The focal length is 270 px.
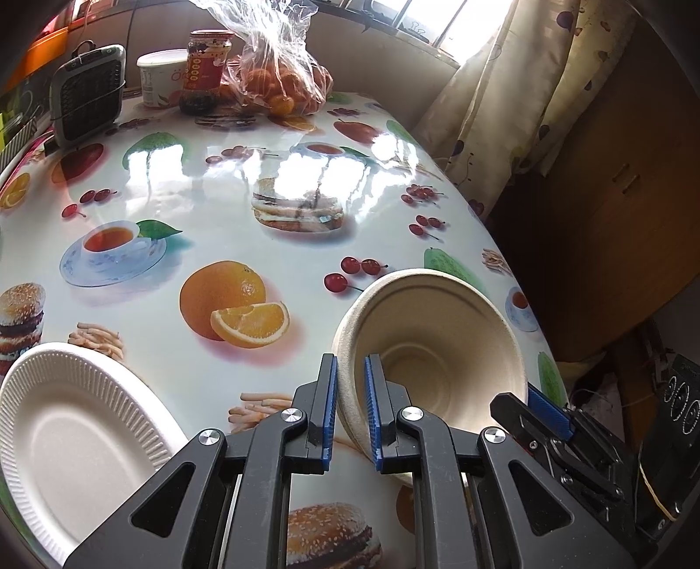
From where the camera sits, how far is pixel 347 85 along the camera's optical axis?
530 millimetres

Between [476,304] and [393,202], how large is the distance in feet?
0.636

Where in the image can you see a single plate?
[75,433]

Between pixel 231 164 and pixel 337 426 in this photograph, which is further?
pixel 231 164

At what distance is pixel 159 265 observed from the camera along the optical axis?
0.554 feet

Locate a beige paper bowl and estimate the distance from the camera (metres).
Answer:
(442,350), 0.183 metres

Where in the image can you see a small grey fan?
(88, 92)

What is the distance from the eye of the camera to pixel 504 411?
0.128 metres

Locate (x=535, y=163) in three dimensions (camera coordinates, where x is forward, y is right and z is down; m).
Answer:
(0.720, 0.686, -0.475)

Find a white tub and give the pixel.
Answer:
(160, 77)

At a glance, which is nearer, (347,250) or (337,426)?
(337,426)

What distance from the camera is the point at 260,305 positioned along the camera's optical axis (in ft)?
0.616

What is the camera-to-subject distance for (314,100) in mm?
353

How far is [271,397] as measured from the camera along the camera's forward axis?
0.158 metres

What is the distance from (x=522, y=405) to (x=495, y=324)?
6.2 cm

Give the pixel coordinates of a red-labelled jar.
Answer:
(206, 70)

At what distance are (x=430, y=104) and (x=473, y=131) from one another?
0.263 metres

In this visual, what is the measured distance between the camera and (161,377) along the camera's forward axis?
13.4 cm

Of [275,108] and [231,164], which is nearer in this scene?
[231,164]

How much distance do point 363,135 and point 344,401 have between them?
431mm

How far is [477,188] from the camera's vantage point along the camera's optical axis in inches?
21.15

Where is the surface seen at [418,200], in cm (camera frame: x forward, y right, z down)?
(34.4, 9.6, -12.8)
